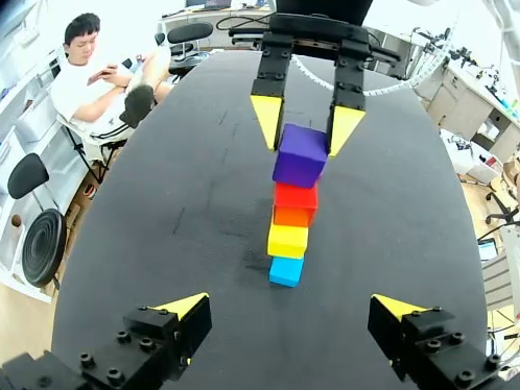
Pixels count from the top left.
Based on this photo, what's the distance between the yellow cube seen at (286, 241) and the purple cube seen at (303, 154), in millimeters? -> It's about 69 mm.
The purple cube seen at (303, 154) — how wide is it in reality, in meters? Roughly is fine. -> About 0.03 m, judging by the image.
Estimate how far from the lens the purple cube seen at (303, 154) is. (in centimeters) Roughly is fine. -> Approximately 14 cm.
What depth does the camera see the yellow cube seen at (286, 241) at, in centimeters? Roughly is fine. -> 17 cm or so.
